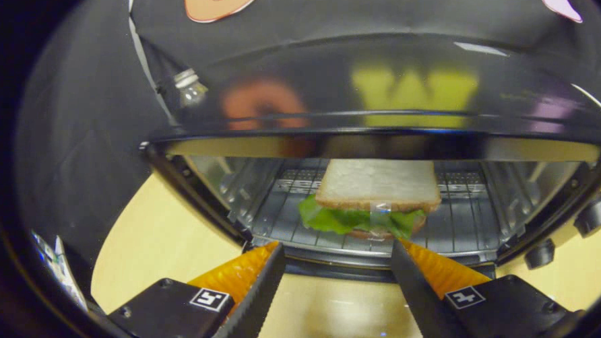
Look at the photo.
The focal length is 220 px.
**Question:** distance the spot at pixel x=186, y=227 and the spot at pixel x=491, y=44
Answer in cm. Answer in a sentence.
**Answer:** The real-world distance between the spot at pixel x=186, y=227 and the spot at pixel x=491, y=44 is approximately 79.8 cm.

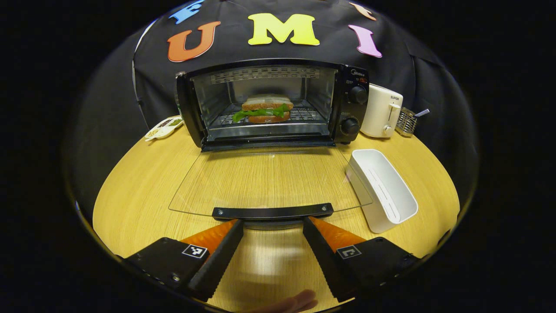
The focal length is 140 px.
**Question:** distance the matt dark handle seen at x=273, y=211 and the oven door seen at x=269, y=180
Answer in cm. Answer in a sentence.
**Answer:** The real-world distance between the matt dark handle seen at x=273, y=211 and the oven door seen at x=269, y=180 is approximately 7.5 cm.

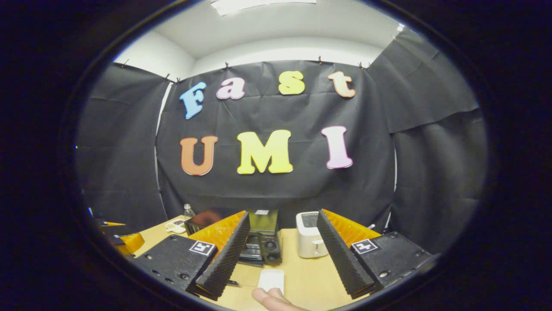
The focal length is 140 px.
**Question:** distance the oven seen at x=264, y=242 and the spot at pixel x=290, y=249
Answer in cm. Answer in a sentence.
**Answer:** The real-world distance between the oven seen at x=264, y=242 and the spot at pixel x=290, y=249 is approximately 22.6 cm.

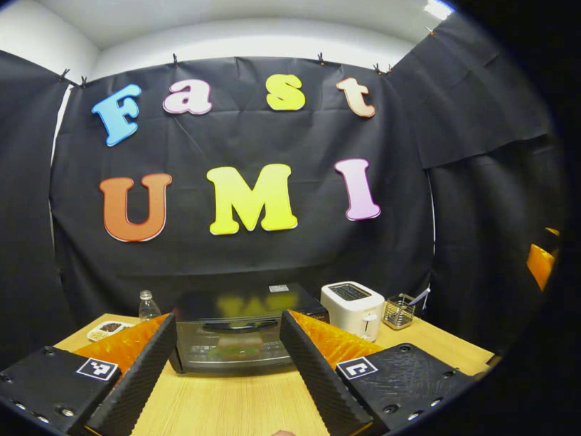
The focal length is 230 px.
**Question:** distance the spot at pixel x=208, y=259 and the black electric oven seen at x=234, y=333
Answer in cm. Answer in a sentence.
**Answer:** The real-world distance between the spot at pixel x=208, y=259 and the black electric oven seen at x=234, y=333 is approximately 45.7 cm.

